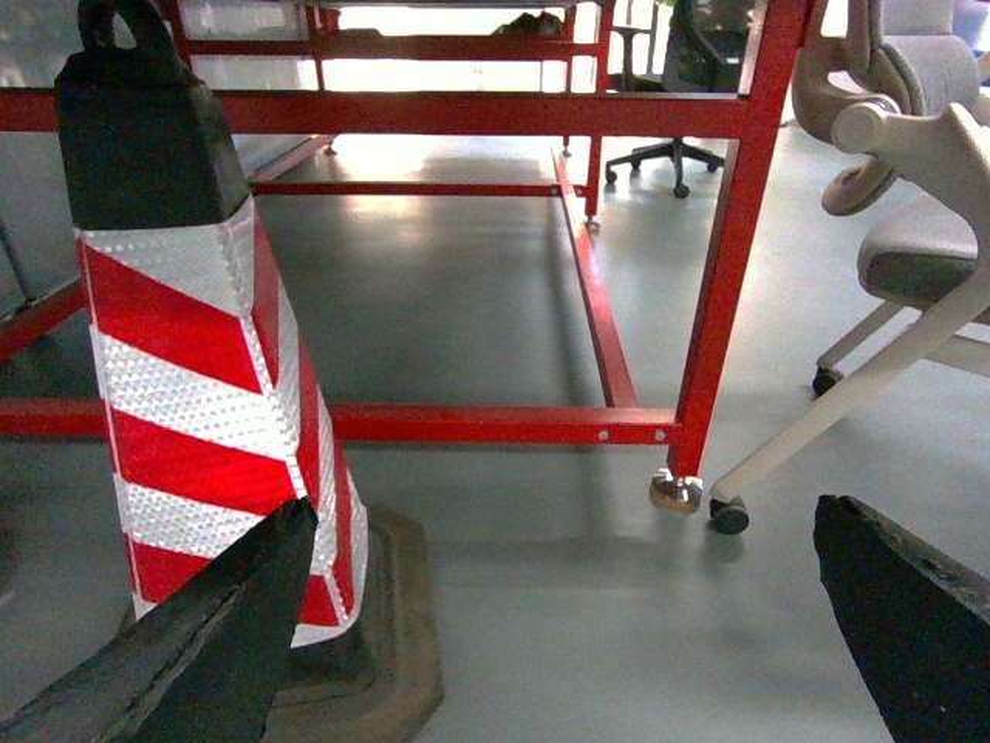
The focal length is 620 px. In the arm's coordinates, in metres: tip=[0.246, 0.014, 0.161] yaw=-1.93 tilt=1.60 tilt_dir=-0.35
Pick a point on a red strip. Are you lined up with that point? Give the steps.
Red strip: at (149, 316)
Going straight down, the gripper lands: below the picture
Gap right in the picture: about -0.275 m
Gap up in the picture: about 0.338 m
Picture right, in the arm's axes = (cos(yaw), sin(yaw)) = (cos(-1.93), sin(-1.93)) = (-0.352, -0.936)
Picture up, in the arm's axes = (-sin(yaw), cos(yaw)) = (0.936, -0.352)
Move = gap right * picture right + gap up * picture up = -0.275 * (-0.352, -0.936) + 0.338 * (0.936, -0.352) = (0.413, 0.138) m
New position = tip + move = (0.246, 0.014) + (0.413, 0.138) = (0.659, 0.152) m
Length of the move = sqrt(0.413^2 + 0.138^2) = 0.435 m
Lined up (within 0.02 m)? 0.435 >= 0.02, so no
